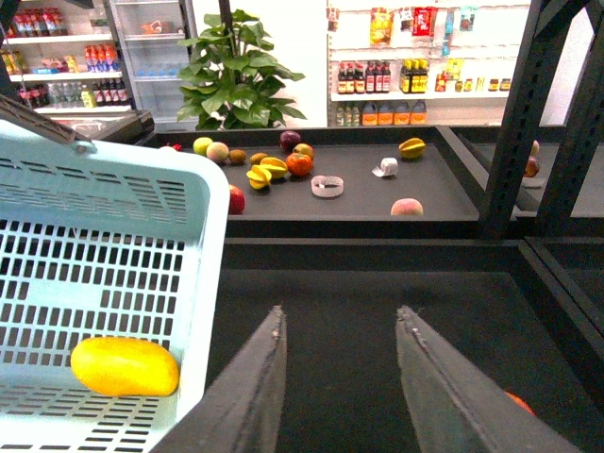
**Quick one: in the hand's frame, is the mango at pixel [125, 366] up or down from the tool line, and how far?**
27.9 centimetres down

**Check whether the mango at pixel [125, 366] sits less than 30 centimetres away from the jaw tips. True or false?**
false

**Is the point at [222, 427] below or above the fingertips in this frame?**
below

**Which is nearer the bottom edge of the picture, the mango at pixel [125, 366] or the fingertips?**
the mango at pixel [125, 366]

